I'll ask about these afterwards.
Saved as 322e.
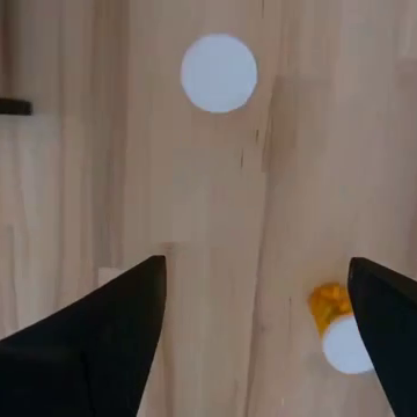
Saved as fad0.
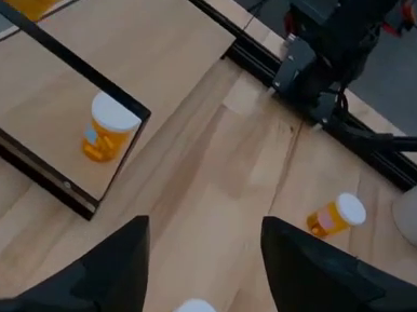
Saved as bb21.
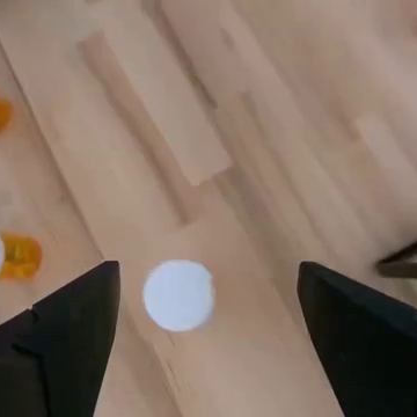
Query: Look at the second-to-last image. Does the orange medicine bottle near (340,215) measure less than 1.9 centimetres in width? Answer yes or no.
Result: No.
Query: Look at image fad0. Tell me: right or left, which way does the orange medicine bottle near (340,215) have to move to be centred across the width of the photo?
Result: Left.
